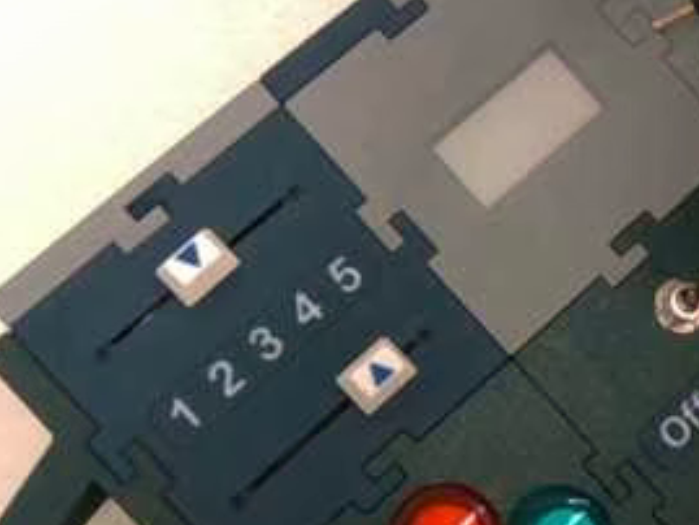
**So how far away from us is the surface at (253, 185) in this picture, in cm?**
I'd say 34.0 centimeters.

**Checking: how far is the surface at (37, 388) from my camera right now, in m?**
Estimated at 0.328 meters.

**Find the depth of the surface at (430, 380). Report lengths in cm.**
Looks like 32.8 centimeters.

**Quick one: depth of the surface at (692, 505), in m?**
0.321 meters from the camera.

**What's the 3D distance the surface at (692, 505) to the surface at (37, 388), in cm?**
The distance is about 19.0 centimeters.

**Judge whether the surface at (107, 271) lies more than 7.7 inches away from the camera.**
yes

